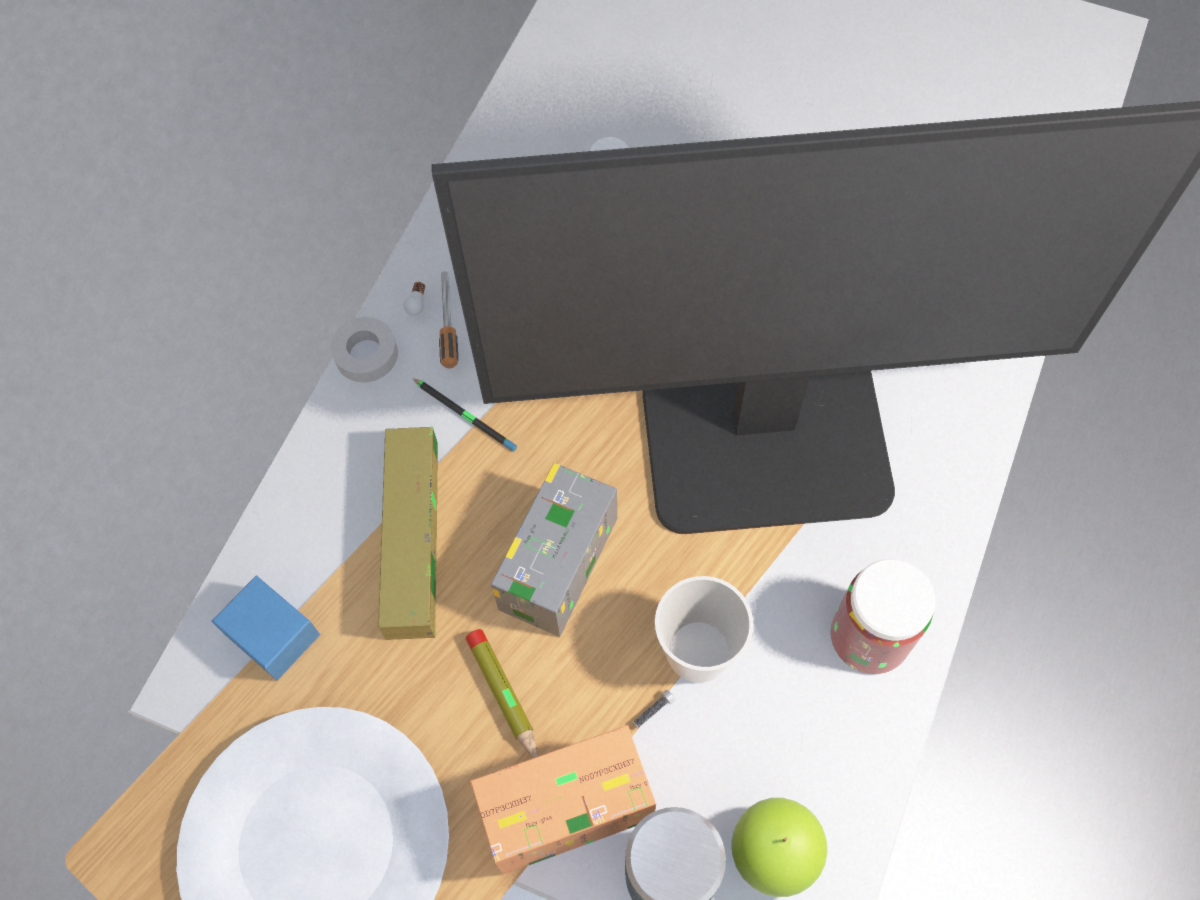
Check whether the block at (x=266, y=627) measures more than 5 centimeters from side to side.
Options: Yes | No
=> Yes
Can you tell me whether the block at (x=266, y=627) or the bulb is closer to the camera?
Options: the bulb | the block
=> the block
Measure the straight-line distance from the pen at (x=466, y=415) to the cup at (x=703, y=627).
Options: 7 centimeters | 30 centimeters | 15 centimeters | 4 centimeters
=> 30 centimeters
